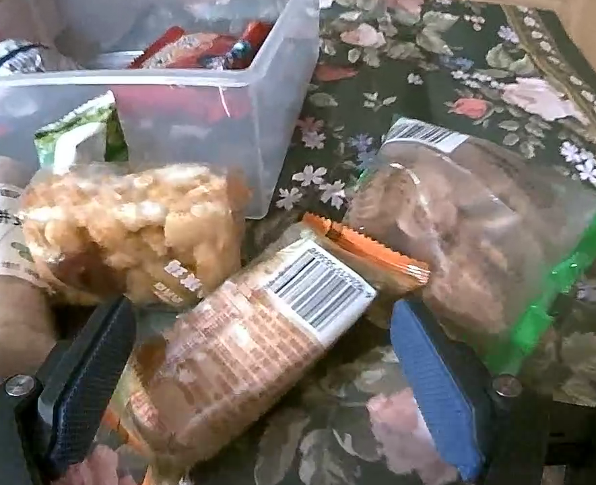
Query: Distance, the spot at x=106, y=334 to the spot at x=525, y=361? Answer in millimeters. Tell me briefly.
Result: approx 125 millimeters
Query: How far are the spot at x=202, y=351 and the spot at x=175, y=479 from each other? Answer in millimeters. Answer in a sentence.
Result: I'd say 42 millimeters.
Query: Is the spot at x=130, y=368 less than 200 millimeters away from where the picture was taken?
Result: Yes
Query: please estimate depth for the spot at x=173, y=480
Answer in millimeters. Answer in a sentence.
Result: The spot at x=173, y=480 sits about 105 millimeters away.
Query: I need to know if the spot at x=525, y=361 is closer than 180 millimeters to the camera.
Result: Yes
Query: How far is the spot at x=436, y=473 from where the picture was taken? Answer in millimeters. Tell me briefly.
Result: Depth: 99 millimeters.
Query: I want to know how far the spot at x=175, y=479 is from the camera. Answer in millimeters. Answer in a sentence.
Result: It's 105 millimeters away.
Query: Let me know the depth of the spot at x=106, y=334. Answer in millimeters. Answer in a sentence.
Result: That's 89 millimeters.
